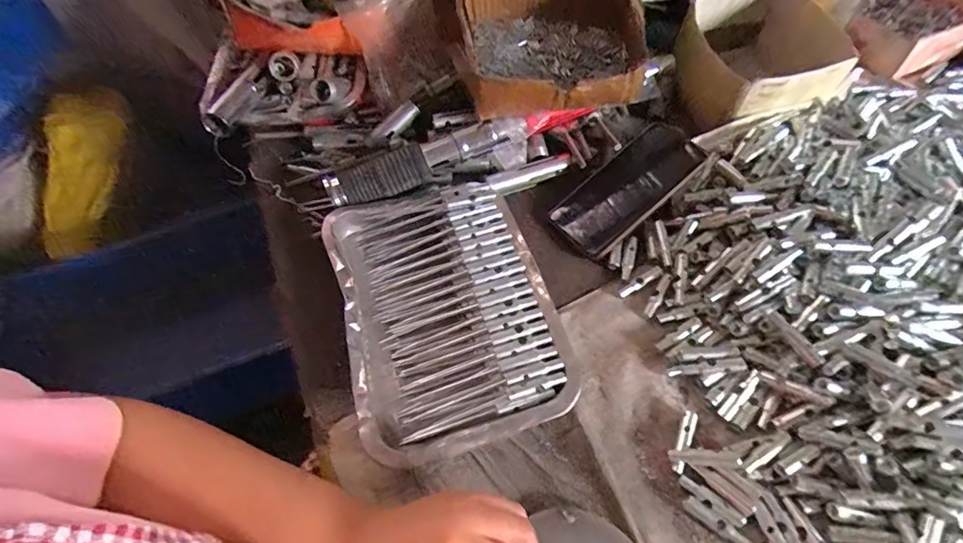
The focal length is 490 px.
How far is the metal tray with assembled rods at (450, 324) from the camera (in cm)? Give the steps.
Opposite edges: (421, 194), (479, 447)
Real size ≈ 23.9 cm
Size in the image = √((479 - 421)² + (447 - 194)²) = 260 px
Distance = focal length × real size / size in the image = 490 × 23.9 / 260 = 45.0 cm
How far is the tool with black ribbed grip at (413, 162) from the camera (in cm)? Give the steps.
Opposite edges: (323, 186), (531, 133)
Real size ≈ 22.4 cm
Size in the image = √((531 - 323)² + (186 - 133)²) = 215 px
Distance = focal length × real size / size in the image = 490 × 22.4 / 215 = 51.1 cm
